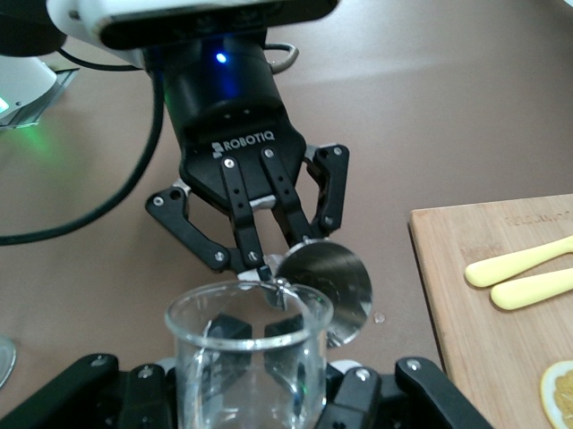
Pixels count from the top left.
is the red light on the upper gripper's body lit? The lit light is blue, not red.
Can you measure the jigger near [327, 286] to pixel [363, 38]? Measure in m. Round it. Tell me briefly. Straight line: 0.57 metres.
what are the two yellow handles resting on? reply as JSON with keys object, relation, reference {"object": "two yellow handles", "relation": "on", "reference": "wooden board"}
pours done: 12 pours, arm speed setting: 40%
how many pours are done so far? 12 pours are done so far.
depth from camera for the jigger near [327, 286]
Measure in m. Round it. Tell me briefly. It's about 0.17 metres away.
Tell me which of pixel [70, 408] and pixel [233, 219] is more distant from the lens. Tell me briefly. Pixel [233, 219].
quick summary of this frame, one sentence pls A black Robotiq gripper holds a shiny metal cup-like piece by a clear glass, with a wooden board carrying two yellow-handled utensils and a citrus slice to the right.
